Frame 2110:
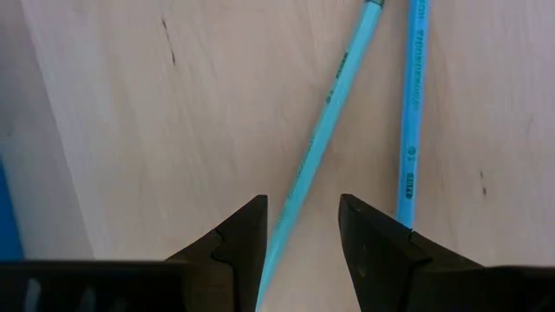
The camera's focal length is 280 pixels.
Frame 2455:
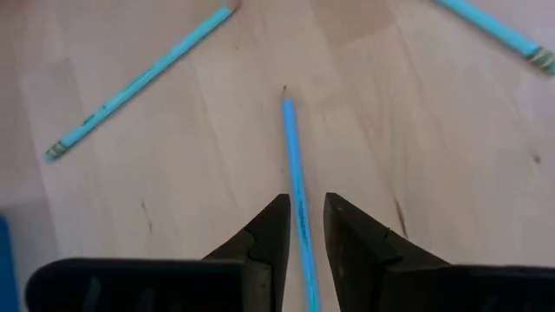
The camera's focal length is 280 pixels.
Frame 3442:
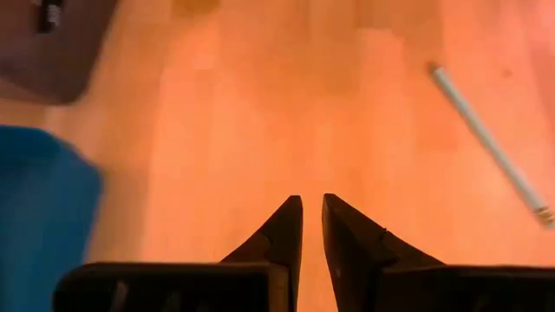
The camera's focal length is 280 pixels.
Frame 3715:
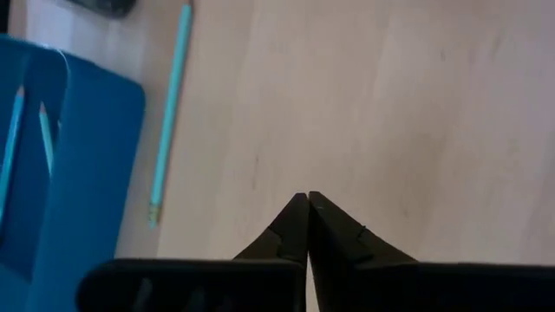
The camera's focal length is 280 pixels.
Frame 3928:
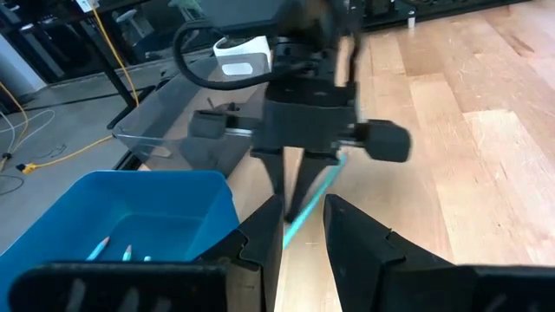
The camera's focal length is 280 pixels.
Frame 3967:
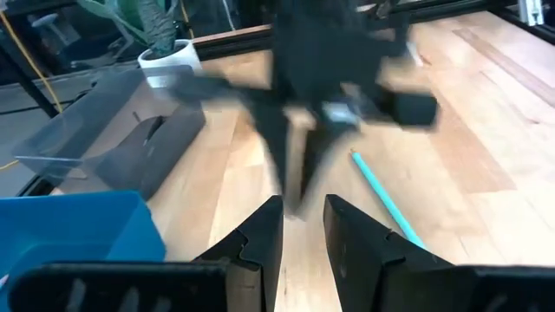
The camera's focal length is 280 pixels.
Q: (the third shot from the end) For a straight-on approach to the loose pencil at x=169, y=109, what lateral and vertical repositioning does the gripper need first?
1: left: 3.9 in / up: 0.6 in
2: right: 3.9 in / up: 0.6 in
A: 1
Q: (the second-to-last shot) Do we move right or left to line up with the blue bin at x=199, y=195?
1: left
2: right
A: 1
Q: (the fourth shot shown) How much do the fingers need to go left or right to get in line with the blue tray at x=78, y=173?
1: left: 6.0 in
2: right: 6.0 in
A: 1
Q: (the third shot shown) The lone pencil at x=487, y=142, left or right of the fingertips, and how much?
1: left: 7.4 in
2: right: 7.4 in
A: 2
